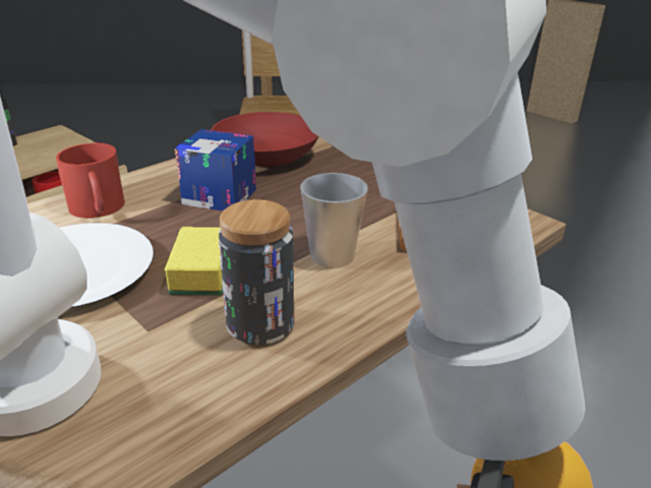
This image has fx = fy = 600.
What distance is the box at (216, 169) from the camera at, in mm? 815
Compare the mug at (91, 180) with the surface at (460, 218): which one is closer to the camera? surface at (460, 218)
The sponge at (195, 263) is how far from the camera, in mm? 665
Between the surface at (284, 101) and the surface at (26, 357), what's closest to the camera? surface at (26, 357)
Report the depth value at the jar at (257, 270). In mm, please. 554
